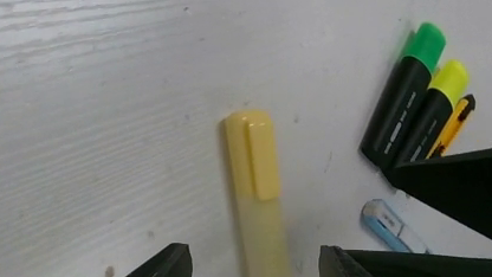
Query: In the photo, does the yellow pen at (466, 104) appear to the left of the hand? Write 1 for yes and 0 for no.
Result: 0
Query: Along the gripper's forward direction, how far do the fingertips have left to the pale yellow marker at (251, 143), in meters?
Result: Looks like 0.081 m.
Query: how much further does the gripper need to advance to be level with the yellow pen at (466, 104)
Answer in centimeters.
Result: 19.8 cm along the approach axis.
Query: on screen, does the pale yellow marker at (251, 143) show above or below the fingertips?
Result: In the image, the pale yellow marker at (251, 143) is above the fingertips.
